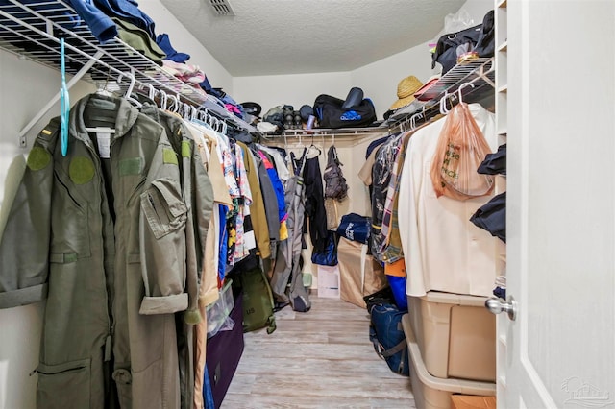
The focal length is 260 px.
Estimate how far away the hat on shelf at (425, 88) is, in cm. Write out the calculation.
Endpoints: (416, 99), (440, 75)
Real size: about 19.3 cm
Size in the image = sqrt((440 - 416)^2 + (99 - 75)^2) = 34 px
Distance = focal length * real size / size in the image = 260 * 19.3 / 34 = 147.6 cm
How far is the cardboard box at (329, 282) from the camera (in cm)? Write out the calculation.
Endpoints: (328, 266), (328, 298)
Real size: about 35.6 cm
Size in the image = 298 - 266 = 32 px
Distance = focal length * real size / size in the image = 260 * 35.6 / 32 = 289.2 cm
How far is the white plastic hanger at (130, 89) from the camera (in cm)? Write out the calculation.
Endpoints: (130, 69), (140, 107)
Real size: about 15.4 cm
Size in the image = sqrt((140 - 130)^2 + (107 - 69)^2) = 39 px
Distance = focal length * real size / size in the image = 260 * 15.4 / 39 = 102.7 cm
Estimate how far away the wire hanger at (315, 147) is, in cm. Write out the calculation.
Endpoints: (313, 132), (309, 158)
Real size: about 30.3 cm
Size in the image = sqrt((313 - 309)^2 + (158 - 132)^2) = 26 px
Distance = focal length * real size / size in the image = 260 * 30.3 / 26 = 303.0 cm
